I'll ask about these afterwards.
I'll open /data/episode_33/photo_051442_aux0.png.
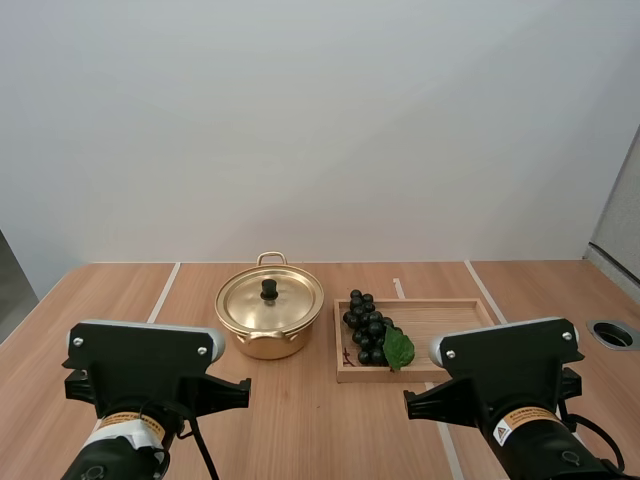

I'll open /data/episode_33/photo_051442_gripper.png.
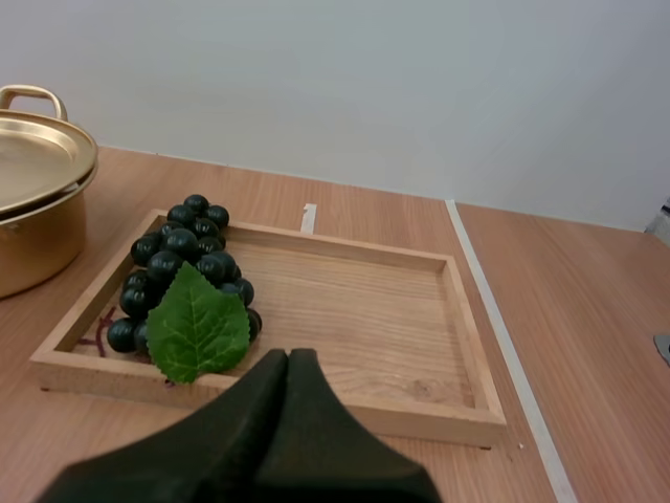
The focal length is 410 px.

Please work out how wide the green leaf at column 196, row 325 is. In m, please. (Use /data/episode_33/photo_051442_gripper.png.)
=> 0.053 metres
